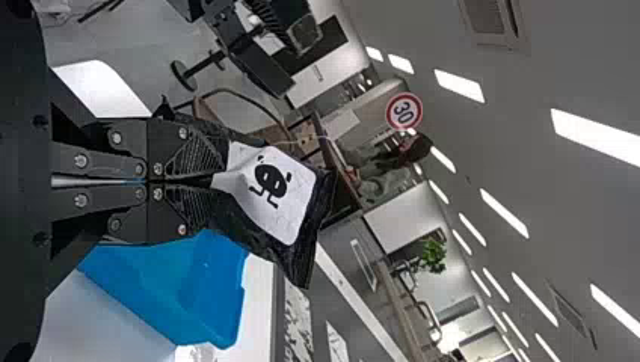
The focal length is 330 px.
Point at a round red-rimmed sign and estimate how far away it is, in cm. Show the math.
Location: (403, 107)
Edges: (387, 110), (421, 110)
Apparent size = 421 - 387 = 34 px
Real size ≈ 40.6 cm
Depth = focal length * real size / apparent size = 330 * 40.6 / 34 = 394.1 cm
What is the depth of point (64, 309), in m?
0.34
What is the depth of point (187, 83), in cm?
303.9
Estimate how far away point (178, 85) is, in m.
2.91
